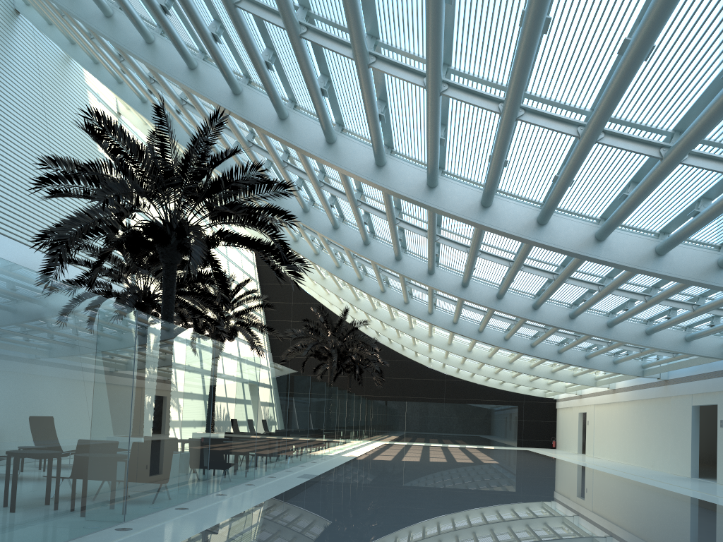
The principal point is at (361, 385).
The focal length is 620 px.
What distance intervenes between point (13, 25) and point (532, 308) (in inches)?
668

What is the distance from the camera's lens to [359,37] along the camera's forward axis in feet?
22.7

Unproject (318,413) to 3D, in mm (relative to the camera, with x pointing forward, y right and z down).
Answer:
(20490, -1445, 923)

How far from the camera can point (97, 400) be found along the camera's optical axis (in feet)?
22.6

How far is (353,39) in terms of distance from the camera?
6.95m

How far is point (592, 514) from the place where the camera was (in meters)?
10.5

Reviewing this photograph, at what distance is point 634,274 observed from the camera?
1106 centimetres

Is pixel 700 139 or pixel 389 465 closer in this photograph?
pixel 700 139

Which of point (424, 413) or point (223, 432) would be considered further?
point (424, 413)

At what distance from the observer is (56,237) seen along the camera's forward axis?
31.9ft

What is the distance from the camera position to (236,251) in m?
37.9

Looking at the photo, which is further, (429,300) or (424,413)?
(424,413)

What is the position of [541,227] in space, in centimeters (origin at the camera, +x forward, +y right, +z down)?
(1004, 294, -258)

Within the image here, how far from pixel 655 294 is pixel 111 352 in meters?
10.4

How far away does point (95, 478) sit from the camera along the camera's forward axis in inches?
271

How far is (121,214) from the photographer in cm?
1049

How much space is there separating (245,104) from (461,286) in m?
7.54

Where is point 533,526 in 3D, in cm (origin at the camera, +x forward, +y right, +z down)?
(893, 249, 204)

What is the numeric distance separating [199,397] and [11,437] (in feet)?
14.6

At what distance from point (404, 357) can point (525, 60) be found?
35186mm

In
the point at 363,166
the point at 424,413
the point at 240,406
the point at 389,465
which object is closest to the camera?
the point at 363,166

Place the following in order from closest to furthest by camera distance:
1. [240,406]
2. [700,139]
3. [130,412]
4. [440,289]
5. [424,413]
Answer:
[700,139], [130,412], [240,406], [440,289], [424,413]

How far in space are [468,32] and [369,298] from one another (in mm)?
19538
